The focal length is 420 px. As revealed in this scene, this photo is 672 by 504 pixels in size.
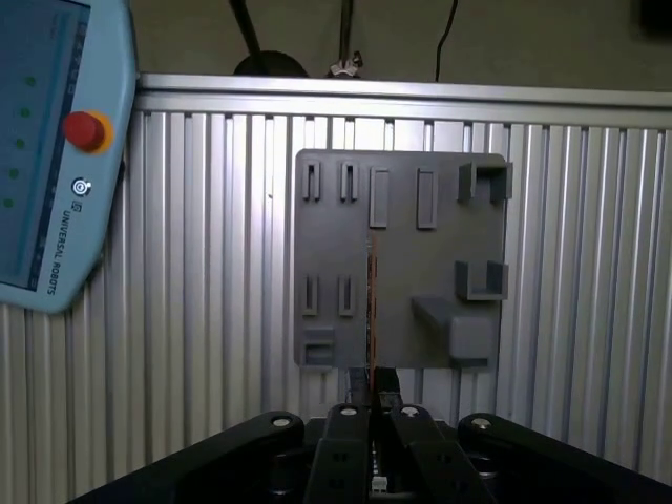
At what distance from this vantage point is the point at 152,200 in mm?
409

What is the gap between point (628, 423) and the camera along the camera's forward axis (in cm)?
43.4

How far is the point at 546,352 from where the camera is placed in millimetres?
428

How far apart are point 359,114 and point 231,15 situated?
97.3 centimetres

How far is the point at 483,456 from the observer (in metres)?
0.12

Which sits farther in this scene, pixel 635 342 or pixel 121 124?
pixel 635 342

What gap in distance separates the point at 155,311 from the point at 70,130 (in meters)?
0.18

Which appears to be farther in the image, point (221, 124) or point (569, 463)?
point (221, 124)

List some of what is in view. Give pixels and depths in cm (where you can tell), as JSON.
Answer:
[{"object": "gray holder plate", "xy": [420, 277], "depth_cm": 41.2}, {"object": "ram stick", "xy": [370, 295]}, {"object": "slatted worktop", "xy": [211, 316], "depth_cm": 41.7}]

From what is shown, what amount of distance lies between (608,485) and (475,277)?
0.34 m

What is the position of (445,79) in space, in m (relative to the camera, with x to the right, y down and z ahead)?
(0.313, -0.509, 1.185)

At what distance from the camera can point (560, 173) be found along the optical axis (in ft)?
1.37

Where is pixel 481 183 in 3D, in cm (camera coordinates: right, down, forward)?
(14.2, -7.2, 40.6)

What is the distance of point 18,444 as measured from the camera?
0.42 meters

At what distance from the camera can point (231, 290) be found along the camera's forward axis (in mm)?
417

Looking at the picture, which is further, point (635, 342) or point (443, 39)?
point (443, 39)

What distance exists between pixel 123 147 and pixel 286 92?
16.0 cm

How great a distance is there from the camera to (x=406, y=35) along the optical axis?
46.16 inches
